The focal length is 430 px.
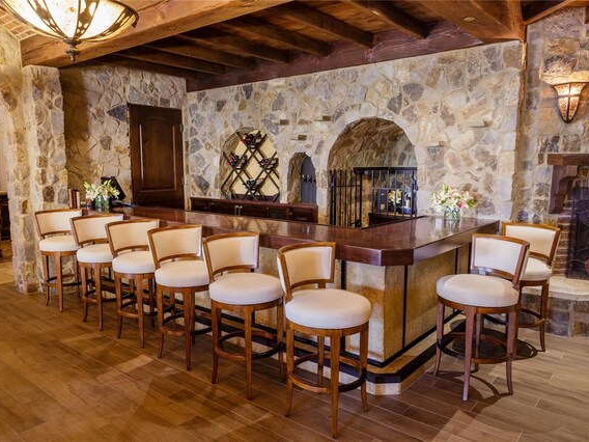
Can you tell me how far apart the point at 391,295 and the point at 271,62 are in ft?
12.1

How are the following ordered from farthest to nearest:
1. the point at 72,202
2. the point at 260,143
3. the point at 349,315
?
the point at 260,143 → the point at 72,202 → the point at 349,315

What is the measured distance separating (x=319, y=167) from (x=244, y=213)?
4.38ft

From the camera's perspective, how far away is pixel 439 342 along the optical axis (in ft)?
9.40

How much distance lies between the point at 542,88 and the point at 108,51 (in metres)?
3.93

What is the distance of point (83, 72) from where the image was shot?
5.21 meters

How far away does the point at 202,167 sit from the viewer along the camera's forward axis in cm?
642

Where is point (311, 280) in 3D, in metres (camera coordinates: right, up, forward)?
(0.10, -0.35, 2.52)

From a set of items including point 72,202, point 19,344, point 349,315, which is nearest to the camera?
point 349,315

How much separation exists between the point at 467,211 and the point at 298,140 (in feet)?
7.26

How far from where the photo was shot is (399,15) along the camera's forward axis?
368cm

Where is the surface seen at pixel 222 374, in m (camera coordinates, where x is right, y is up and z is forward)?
(-0.48, -1.03, 2.92)

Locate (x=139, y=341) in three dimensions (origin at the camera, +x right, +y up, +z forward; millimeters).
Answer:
(-1221, -951, 3420)

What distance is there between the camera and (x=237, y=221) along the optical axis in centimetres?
362

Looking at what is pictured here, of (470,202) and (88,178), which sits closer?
(470,202)

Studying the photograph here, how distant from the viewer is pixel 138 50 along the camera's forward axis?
15.4 feet

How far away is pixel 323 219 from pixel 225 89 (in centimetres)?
237

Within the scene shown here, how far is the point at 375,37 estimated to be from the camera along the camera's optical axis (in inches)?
175

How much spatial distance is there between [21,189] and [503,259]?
4802 mm

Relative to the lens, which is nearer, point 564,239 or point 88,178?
point 564,239

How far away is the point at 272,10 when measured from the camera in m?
3.61

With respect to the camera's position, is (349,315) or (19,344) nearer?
(349,315)

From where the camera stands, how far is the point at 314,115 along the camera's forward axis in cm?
516
